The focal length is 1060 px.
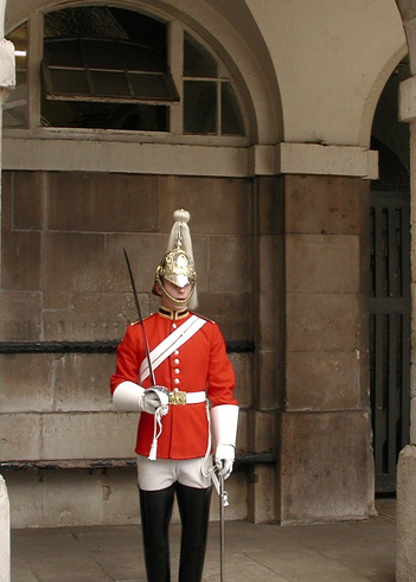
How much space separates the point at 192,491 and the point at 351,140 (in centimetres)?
379

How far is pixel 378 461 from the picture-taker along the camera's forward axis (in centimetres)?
863

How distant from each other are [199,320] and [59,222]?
2.76m

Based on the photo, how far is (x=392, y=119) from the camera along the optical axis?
10273 mm

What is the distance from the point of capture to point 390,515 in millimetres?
8085

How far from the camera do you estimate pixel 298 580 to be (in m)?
6.10

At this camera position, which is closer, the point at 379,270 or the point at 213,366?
the point at 213,366

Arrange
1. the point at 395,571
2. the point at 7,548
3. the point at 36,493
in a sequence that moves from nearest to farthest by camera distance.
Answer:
the point at 7,548 < the point at 395,571 < the point at 36,493

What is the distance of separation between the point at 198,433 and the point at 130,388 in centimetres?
39

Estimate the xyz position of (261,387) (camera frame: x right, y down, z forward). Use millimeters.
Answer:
(397, 712, 7891)

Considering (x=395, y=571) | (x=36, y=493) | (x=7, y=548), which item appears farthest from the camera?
(x=36, y=493)

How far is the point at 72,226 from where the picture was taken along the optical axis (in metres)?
7.67

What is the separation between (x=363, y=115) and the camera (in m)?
8.08

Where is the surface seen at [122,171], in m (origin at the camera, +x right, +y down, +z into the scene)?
(-0.63, -0.88, 7.75)

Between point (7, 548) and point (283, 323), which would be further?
point (283, 323)

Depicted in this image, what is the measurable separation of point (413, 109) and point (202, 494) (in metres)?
2.29

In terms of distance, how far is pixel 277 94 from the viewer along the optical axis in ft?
25.8

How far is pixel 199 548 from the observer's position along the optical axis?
16.6 feet

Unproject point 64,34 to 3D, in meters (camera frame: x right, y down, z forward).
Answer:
(-1.07, -1.92, 7.87)

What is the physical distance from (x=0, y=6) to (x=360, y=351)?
4.34 meters

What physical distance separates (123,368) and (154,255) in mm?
2837

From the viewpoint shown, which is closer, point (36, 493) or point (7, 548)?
point (7, 548)

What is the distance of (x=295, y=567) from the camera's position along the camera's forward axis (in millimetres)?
6435
